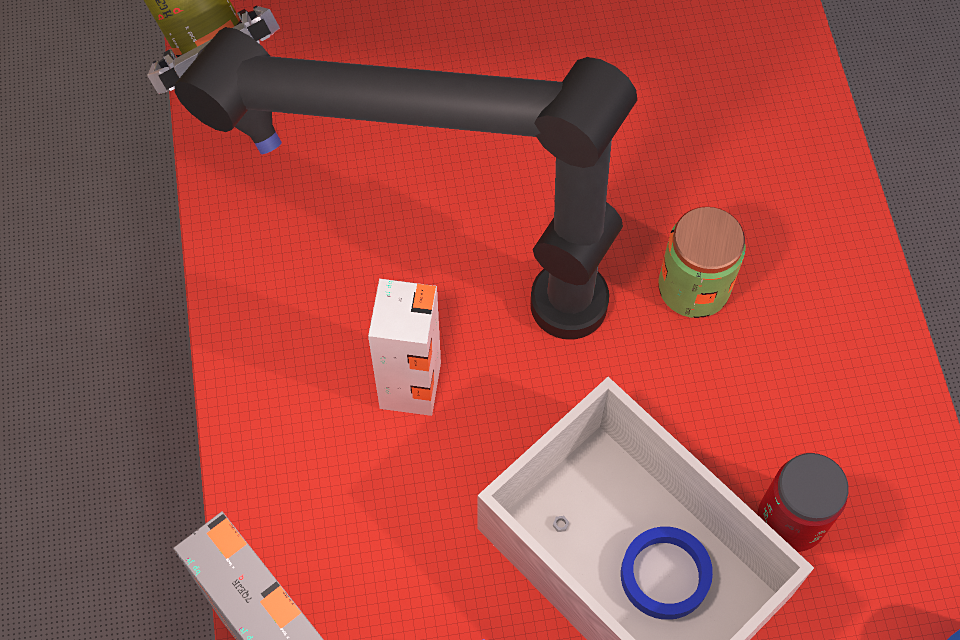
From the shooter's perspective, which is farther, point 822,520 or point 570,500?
point 570,500

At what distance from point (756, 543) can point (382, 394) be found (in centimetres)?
45.3

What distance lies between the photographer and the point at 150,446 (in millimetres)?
2593

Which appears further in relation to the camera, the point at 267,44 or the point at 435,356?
the point at 267,44

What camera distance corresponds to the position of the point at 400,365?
61.89 inches

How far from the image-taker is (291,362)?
1.725 metres

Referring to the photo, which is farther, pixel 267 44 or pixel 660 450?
pixel 267 44

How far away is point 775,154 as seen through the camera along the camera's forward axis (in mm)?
1854

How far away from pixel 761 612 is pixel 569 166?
0.499 m

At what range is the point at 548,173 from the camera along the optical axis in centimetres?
184.0

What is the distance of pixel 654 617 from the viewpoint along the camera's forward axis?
1.590 metres

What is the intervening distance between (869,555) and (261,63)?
86.5 centimetres

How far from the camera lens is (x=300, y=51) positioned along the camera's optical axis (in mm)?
1920

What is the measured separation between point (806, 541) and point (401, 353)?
1.621 ft

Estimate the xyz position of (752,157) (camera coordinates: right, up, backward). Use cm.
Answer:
(35.2, 21.0, -185.2)

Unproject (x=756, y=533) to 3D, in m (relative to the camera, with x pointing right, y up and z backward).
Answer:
(0.295, -0.228, -1.529)

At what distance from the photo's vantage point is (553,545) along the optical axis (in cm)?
162.6
